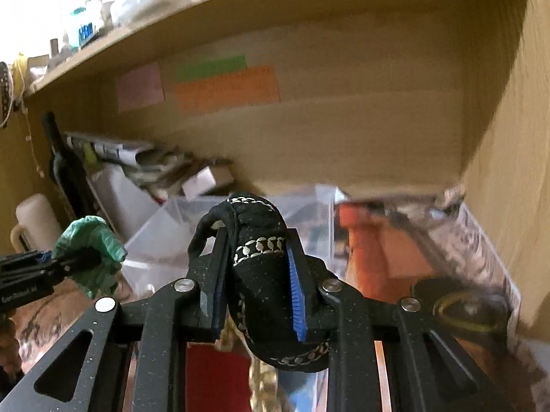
Between the orange note @ (x=253, y=86) and the dark bottle @ (x=67, y=171), the distance is 366 millimeters.
The orange note @ (x=253, y=86) has a width of 62 millimeters.
From where the picture was taken, the orange note @ (x=253, y=86) is about 426 millimeters away.
